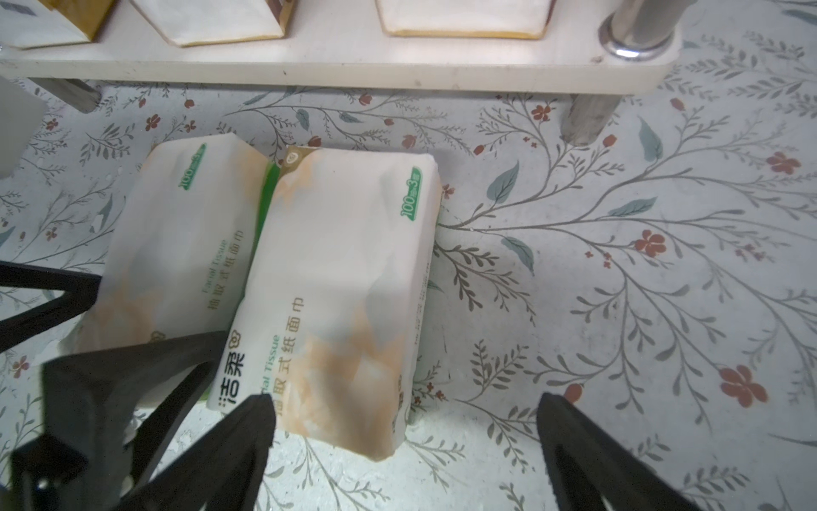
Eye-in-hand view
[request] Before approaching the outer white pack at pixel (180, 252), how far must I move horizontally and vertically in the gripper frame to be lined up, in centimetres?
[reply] Move 11.5 centimetres to the left and 2.2 centimetres up.
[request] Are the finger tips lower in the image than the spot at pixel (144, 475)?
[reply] No.
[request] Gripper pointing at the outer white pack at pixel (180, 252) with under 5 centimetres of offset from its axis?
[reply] No
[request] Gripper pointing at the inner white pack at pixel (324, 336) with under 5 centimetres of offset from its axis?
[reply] Yes
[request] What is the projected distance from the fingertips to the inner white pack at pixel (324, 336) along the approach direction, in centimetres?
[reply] Close to 3.5 centimetres.
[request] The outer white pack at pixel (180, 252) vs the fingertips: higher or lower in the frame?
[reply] In the frame, the outer white pack at pixel (180, 252) appears higher than the fingertips.
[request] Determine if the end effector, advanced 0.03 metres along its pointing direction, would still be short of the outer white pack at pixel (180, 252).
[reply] Yes
